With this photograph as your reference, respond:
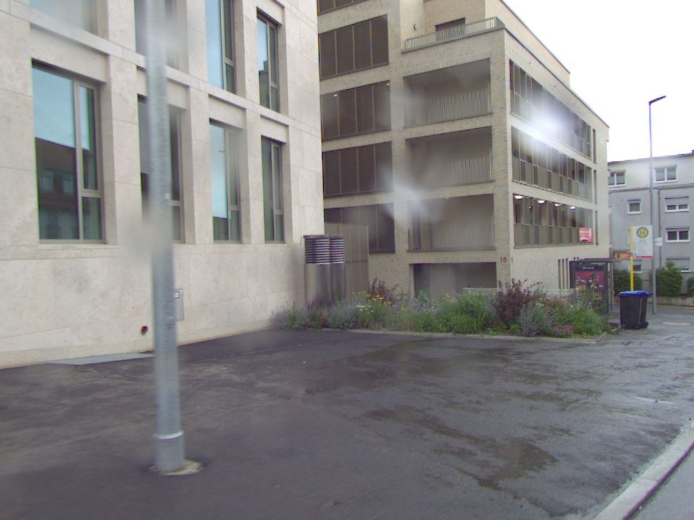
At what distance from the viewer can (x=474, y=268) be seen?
3076 cm

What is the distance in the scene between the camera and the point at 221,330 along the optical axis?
50.6 ft

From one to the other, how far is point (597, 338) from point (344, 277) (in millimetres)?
10950

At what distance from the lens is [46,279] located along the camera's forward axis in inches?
403

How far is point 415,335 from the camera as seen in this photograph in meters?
15.8

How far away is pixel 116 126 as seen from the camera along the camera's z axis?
11980 millimetres

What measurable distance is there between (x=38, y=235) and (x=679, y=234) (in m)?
60.0

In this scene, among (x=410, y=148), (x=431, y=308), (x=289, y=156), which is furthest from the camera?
(x=410, y=148)

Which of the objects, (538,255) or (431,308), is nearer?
(431,308)

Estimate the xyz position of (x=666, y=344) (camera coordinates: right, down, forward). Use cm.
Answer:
(709, 183, 1396)

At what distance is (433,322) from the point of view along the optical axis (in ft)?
53.3

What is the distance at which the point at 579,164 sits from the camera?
39.4 m

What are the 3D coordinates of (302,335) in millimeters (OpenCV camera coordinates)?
(-1168, 1866, 15262)

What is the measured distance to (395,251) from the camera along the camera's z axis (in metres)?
29.3

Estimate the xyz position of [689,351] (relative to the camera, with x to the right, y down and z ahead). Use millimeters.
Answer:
(6858, 1783, 12638)

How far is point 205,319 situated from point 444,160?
1928 cm

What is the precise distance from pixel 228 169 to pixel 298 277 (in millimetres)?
4775

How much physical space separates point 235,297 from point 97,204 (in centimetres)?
502

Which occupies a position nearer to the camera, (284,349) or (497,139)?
(284,349)

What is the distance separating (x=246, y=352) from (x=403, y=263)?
17.8 metres

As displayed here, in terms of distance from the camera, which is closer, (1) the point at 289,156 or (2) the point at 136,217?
(2) the point at 136,217

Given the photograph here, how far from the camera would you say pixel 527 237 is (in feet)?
94.0

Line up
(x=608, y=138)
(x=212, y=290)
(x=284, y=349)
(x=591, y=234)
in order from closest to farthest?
(x=284, y=349) → (x=212, y=290) → (x=591, y=234) → (x=608, y=138)
